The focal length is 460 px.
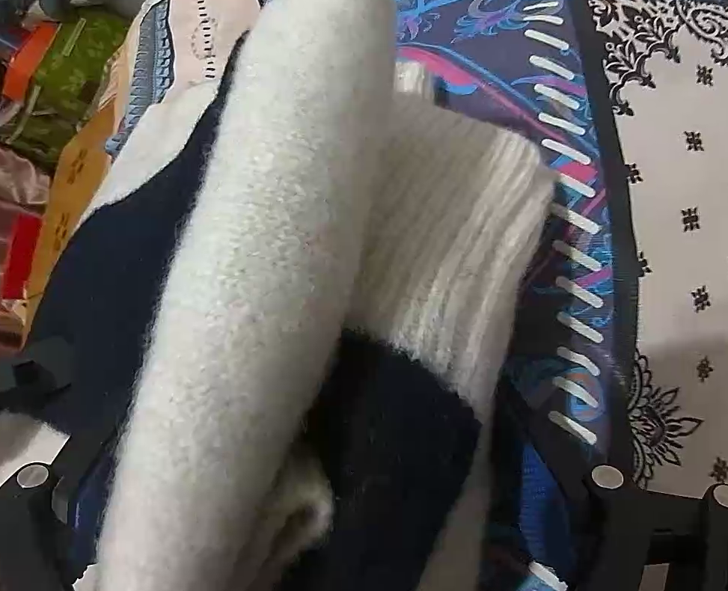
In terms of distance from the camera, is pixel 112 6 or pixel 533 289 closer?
pixel 533 289

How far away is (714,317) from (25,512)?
16.5 cm

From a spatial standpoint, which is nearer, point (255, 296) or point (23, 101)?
point (255, 296)

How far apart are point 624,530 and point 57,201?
3.176 ft

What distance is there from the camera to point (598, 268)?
113mm

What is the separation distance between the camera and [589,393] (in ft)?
0.358

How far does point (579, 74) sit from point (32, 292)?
936mm

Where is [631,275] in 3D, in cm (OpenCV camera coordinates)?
(7.2, -0.4, 11.0)

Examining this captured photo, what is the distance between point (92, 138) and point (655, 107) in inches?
34.11

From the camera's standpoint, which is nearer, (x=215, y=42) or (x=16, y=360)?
(x=16, y=360)

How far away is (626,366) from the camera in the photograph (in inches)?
4.23

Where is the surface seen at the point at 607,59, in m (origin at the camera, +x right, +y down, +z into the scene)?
(0.078, -0.070, 0.115)

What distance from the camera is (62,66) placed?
1.121 m

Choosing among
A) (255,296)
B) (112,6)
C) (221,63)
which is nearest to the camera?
(255,296)

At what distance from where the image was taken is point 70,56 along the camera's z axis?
1142 mm

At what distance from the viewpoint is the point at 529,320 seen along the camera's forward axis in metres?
0.121

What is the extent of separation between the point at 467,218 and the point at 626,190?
5.8 cm

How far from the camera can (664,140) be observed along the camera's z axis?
0.108 metres

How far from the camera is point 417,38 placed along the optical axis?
0.539ft

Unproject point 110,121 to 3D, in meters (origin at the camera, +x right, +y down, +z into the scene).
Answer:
(-0.432, -0.297, 0.668)

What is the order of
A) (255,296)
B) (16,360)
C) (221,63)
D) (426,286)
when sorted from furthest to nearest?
(221,63) > (16,360) > (426,286) > (255,296)

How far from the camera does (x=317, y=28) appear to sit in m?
0.067

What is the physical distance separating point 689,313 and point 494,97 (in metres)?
0.086
